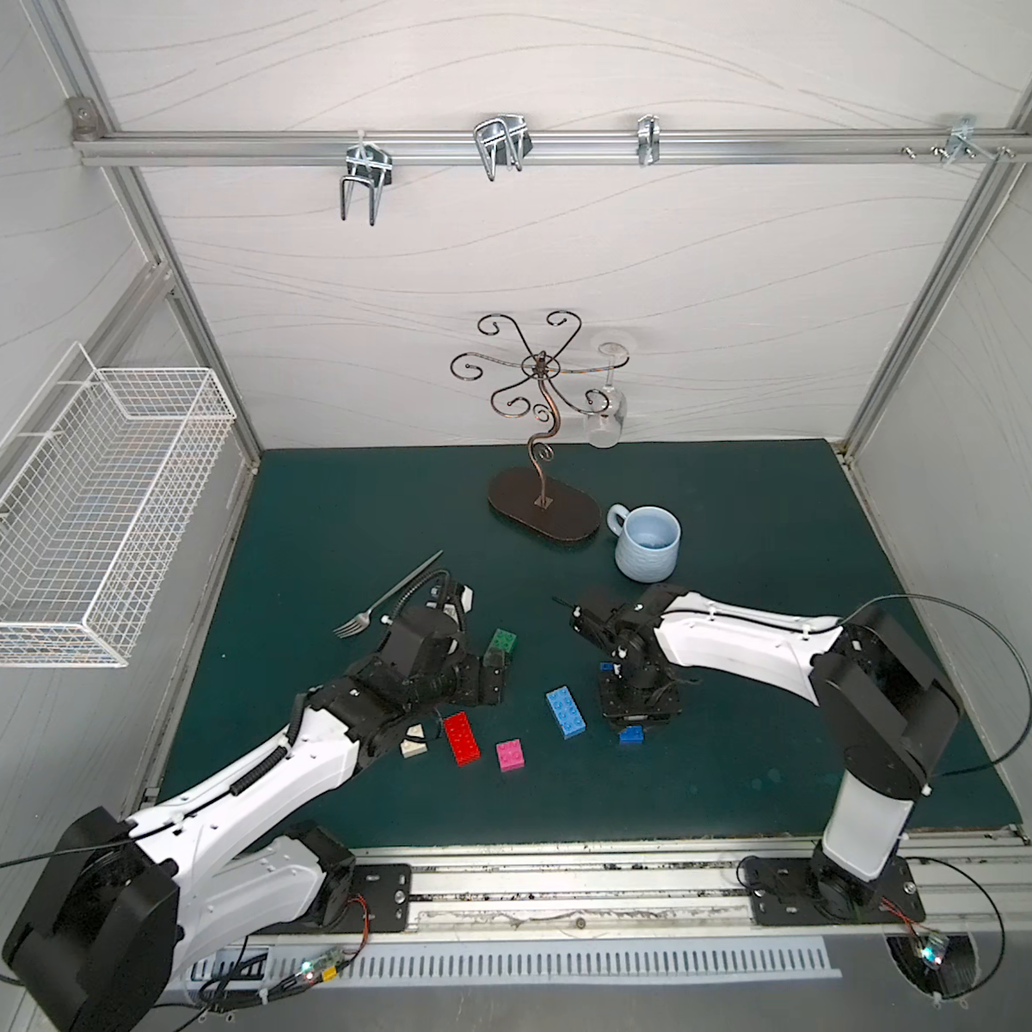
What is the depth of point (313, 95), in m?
0.788
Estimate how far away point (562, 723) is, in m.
0.882
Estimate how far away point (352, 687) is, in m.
0.618
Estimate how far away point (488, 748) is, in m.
0.850
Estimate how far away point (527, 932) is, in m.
0.738
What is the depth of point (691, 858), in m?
0.789
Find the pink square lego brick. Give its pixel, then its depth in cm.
(510, 753), 85.0 cm
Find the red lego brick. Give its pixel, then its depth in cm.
(466, 750), 85.0 cm
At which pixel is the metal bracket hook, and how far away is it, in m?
(962, 140), 0.785 m
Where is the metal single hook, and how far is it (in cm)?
(648, 146), 79.4 cm
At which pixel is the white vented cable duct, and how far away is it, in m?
(269, 966), 0.714 m
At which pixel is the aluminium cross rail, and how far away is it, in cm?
(472, 145), 68.5 cm
